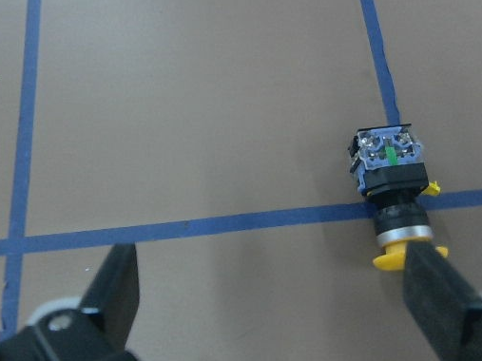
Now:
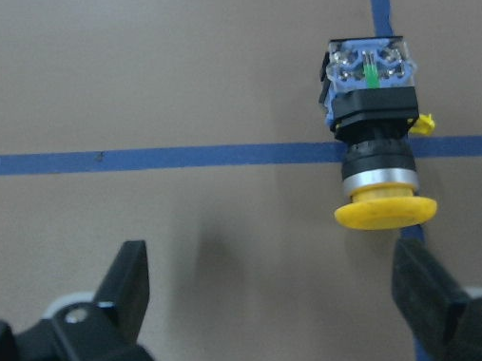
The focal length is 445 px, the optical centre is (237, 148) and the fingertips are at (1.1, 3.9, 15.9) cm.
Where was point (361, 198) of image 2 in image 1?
[393, 249]
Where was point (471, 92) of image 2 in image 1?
[461, 157]
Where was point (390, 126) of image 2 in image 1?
[408, 192]
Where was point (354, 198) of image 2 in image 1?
[386, 249]
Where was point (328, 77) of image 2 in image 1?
[359, 157]
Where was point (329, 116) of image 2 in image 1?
[361, 186]
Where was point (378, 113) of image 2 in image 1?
[399, 184]
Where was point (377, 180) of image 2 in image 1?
[404, 235]
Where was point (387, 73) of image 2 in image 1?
[402, 152]
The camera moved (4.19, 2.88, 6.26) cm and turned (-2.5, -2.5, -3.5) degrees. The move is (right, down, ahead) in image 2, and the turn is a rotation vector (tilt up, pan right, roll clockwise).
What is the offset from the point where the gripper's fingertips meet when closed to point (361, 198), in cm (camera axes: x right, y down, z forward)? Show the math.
Match in image 1: (393, 249)
Lens distortion: small
With the camera's turn undone = (393, 249) rotated by (2.5, 2.5, 3.5) degrees = (408, 240)
Disparity in x = 408 - 361 = 47 px
Pixels from centre = 408 - 237 = 171 px
Depth = (focal length * move right - pixels from centre * move ahead) / disparity = (445 * 4.19 - 171 * 6.26) / 47 = (1864.55 - 1070.46) / 47 = 794.09 / 47 = 16.9 cm
Right of the camera = (x - centre x) * depth / focal length = (361 - 237) * 16.9 / 445 = 4.7 cm
Down from the camera = (y - centre y) * depth / focal length = (198 - 148) * 16.9 / 445 = 1.9 cm
From the fingertips = (right, down, depth) - fingertips = (4.7, 1.9, 16.9) - (1.1, 3.9, 15.9) = (3.6, -2.0, 1.0) cm
Would closing now pinch that exact spot? maybe
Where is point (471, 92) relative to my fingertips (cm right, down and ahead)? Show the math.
Match in image 1: (461, 157)
Lens distortion: small
With the camera's turn undone = (461, 157) rotated by (2.5, 2.5, 3.5) degrees = (485, 152)
Disparity in y = 152 - 92 = 60 px
Pixels from centre = 152 - 148 = 4 px
Depth = (focal length * move down - pixels from centre * move ahead) / disparity = (445 * 2.88 - 4 * 6.26) / 60 = (1281.6 - 25.04) / 60 = 1256.56 / 60 = 20.9 cm
Right of the camera = (x - centre x) * depth / focal length = (471 - 237) * 20.9 / 445 = 11.0 cm
Down from the camera = (y - centre y) * depth / focal length = (92 - 148) * 20.9 / 445 = -2.6 cm
From the fingertips = (right, down, depth) - fingertips = (11.0, -2.6, 20.9) - (1.1, 3.9, 15.9) = (9.9, -6.5, 5.0) cm
Would closing now pinch that exact spot? no
